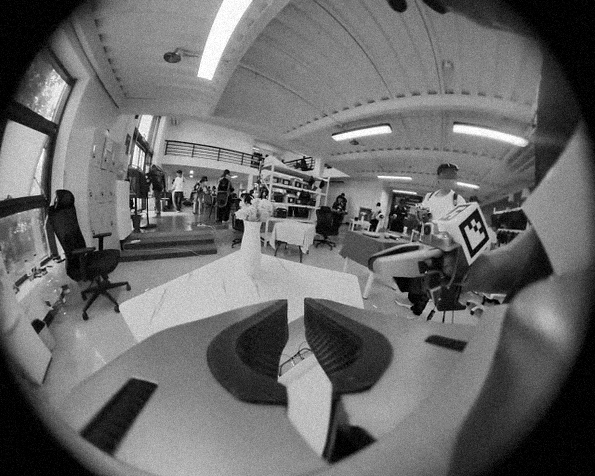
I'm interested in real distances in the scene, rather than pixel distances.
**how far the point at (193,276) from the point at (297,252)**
~266 cm.

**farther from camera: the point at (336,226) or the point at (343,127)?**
The point at (336,226).

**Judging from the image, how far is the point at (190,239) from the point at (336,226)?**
~382 cm.

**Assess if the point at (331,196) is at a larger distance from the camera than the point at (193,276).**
Yes.

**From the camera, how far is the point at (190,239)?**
~243 cm.

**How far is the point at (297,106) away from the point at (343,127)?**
~112 cm.

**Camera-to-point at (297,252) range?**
~310 cm.

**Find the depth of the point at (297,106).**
~209 cm.

